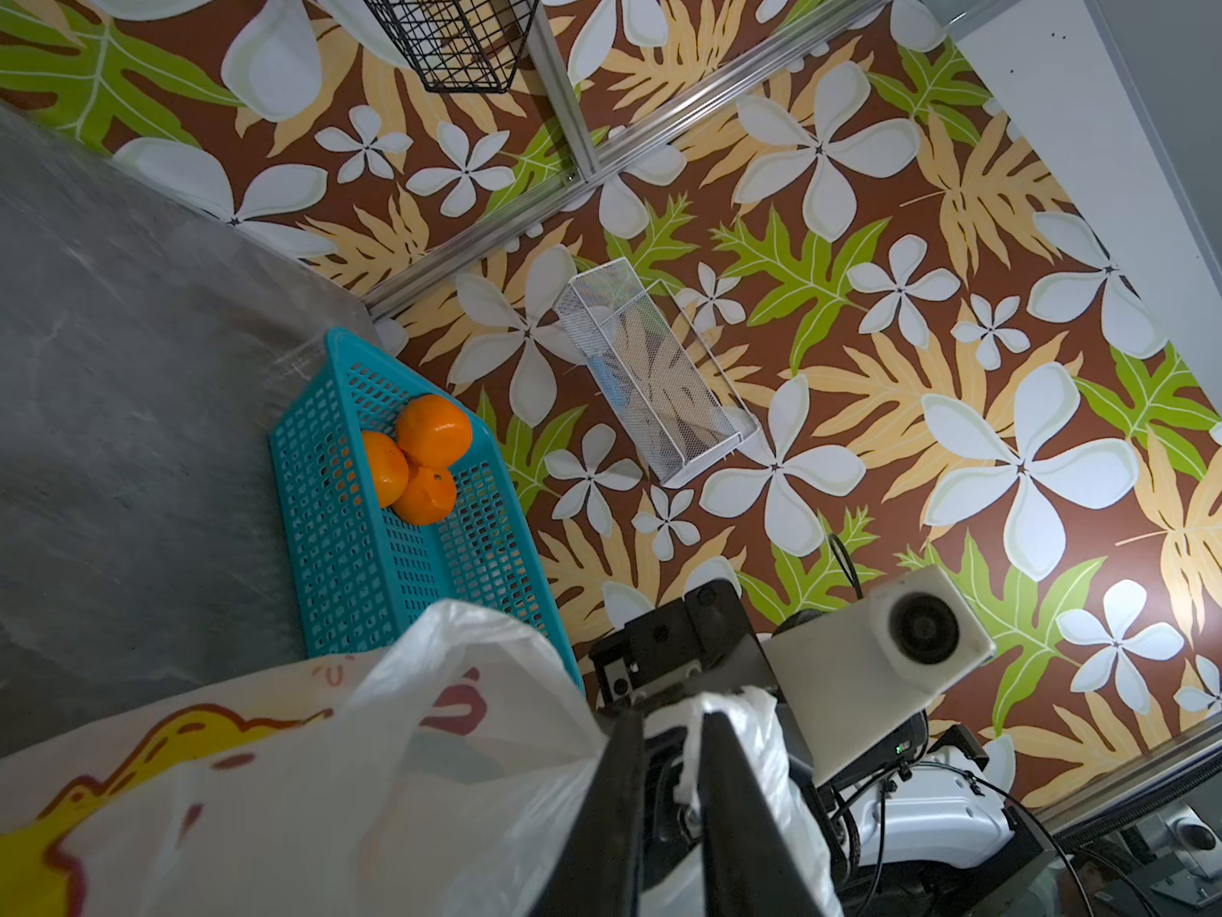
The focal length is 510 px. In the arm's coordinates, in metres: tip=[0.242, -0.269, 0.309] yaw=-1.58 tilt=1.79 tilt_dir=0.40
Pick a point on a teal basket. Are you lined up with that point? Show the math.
Teal basket: pixel (375, 568)
Going straight down, the gripper lands: below the image
Gap right in the image ≈ -0.077 m
Gap up in the image ≈ 0.264 m
Image right, in the arm's axes = (cos(yaw), sin(yaw)) = (cos(-1.58), sin(-1.58)) = (-0.009, -1.000)
Image up, in the arm's axes = (-sin(yaw), cos(yaw)) = (1.000, -0.009)
Move = gap right × image right + gap up × image up = -0.077 × (-0.009, -1.000) + 0.264 × (1.000, -0.009) = (0.265, 0.075) m
New position = tip + move = (0.242, -0.269) + (0.265, 0.075) = (0.507, -0.194) m
Length of the move = √(0.265² + 0.075²) = 0.275 m
Lined up (within 0.02 m)? 0.275 ≥ 0.02, so no
